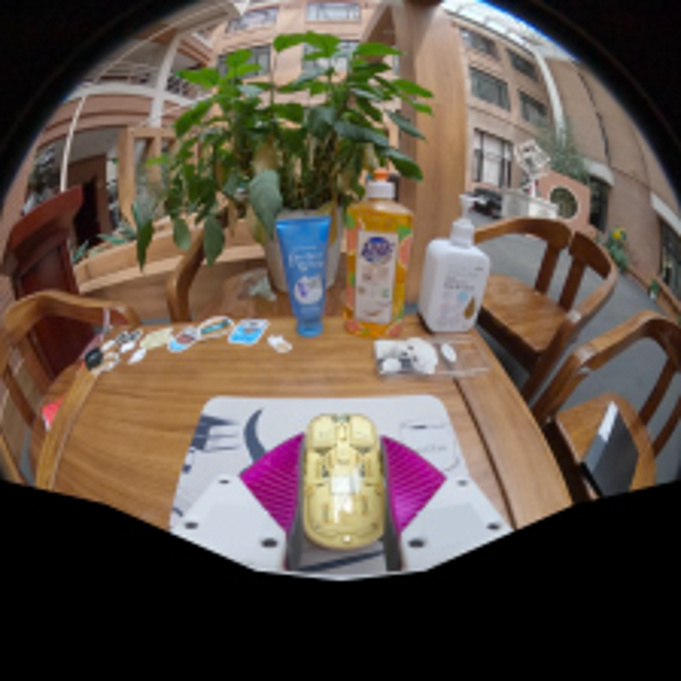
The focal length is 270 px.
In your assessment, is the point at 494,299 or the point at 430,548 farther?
the point at 494,299

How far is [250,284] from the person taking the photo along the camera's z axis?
970 millimetres

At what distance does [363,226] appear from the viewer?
28.5cm

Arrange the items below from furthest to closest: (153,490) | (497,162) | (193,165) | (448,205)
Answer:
(497,162)
(448,205)
(193,165)
(153,490)

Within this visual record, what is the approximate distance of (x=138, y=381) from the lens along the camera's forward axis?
28.5 centimetres

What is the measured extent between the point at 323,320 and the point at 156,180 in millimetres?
6074

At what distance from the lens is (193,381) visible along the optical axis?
0.29 m

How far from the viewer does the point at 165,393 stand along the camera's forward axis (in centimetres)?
27.3

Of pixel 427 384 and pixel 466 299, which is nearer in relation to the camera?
pixel 427 384

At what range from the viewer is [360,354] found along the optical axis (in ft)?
1.11

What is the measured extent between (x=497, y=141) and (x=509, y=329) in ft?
26.90

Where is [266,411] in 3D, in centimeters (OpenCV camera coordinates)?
(-7.7, 7.5, 26.1)

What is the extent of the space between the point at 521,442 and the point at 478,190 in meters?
7.62

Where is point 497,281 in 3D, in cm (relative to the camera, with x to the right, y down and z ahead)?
(67.5, -25.3, 99.0)

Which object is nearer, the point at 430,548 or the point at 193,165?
the point at 430,548

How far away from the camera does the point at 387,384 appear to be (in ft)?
0.97

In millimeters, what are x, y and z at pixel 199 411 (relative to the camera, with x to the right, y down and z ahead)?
(-156, 79, 255)

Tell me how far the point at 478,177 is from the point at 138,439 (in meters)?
8.40

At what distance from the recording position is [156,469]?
0.621ft

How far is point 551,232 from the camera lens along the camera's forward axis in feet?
2.78

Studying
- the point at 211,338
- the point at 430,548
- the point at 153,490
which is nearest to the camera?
the point at 430,548

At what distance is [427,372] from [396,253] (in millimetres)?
144

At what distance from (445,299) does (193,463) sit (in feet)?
1.18
